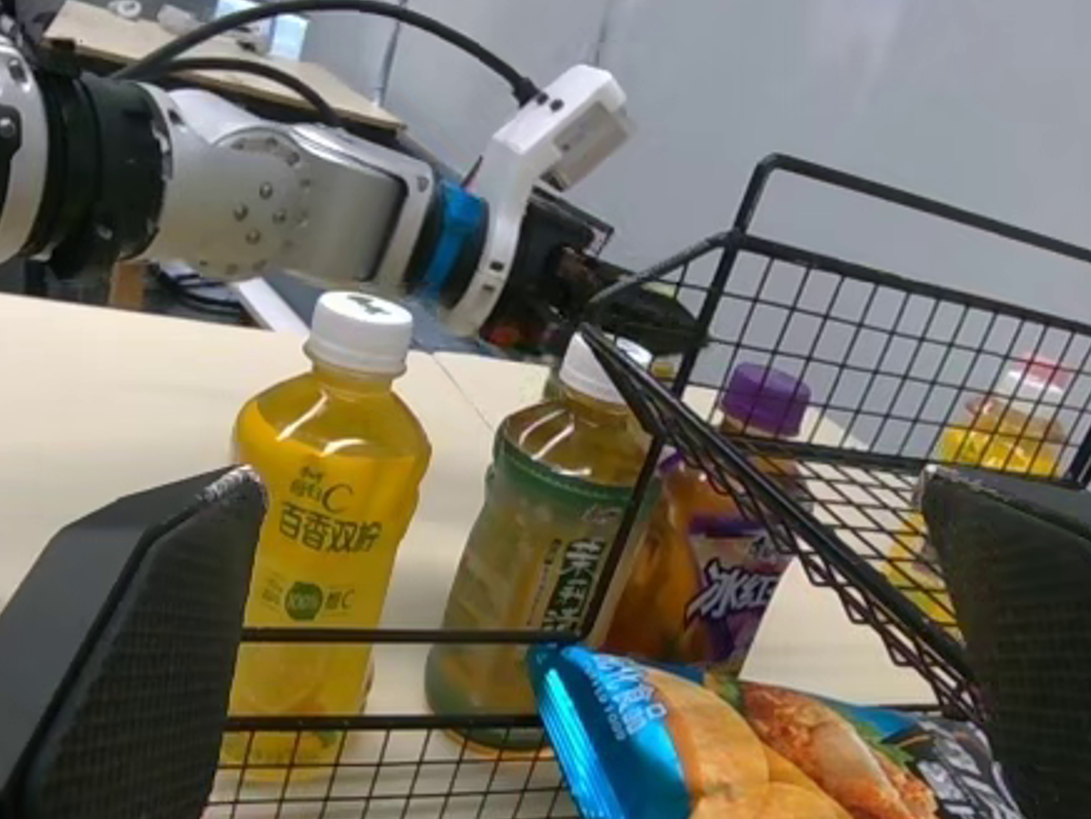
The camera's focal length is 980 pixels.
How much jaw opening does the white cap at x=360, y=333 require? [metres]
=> approx. 0.029 m
